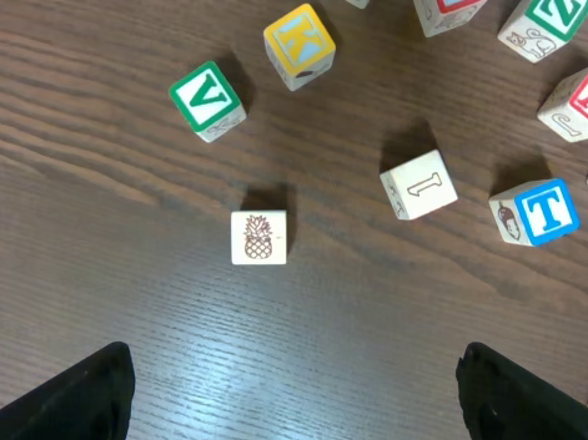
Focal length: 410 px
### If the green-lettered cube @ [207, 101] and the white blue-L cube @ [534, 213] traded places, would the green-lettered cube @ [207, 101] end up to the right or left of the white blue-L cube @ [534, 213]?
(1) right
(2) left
(1)

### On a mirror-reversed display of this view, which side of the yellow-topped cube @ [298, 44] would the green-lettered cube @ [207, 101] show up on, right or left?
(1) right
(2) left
(1)

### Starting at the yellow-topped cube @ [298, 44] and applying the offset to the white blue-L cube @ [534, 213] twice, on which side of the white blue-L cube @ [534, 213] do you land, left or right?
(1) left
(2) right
(2)

